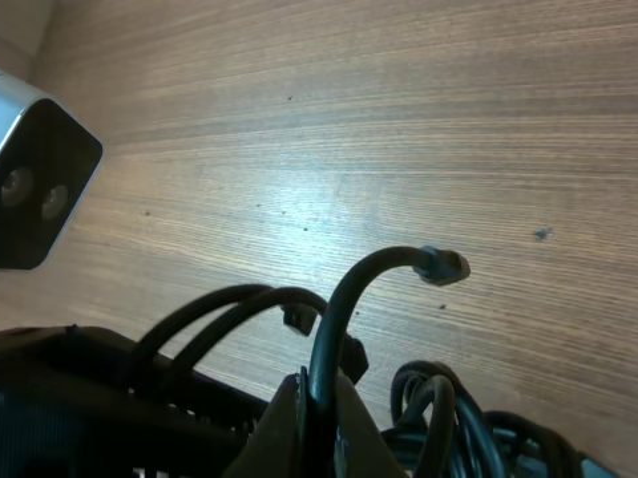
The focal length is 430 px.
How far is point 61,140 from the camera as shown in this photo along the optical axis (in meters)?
0.109

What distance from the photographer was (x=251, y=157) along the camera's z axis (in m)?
0.415

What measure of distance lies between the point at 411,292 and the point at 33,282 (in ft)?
1.614

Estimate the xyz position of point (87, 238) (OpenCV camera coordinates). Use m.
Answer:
(-0.276, -0.001, 0.511)

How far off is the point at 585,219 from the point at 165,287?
14.27 inches

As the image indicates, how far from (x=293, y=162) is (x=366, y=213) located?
0.298ft

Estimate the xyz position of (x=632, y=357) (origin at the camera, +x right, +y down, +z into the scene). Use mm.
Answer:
(175, 67, 239)

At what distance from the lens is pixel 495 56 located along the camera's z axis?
32.0cm

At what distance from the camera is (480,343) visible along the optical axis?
0.278 metres

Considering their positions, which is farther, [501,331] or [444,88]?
[444,88]

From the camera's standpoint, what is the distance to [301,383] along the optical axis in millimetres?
86

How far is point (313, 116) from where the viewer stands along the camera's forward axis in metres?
0.391

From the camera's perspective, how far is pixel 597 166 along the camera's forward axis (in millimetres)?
270

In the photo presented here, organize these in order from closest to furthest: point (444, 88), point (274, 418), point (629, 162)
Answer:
1. point (274, 418)
2. point (629, 162)
3. point (444, 88)

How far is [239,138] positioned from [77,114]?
31.3 cm

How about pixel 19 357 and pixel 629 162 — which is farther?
pixel 629 162

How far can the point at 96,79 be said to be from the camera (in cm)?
59.5
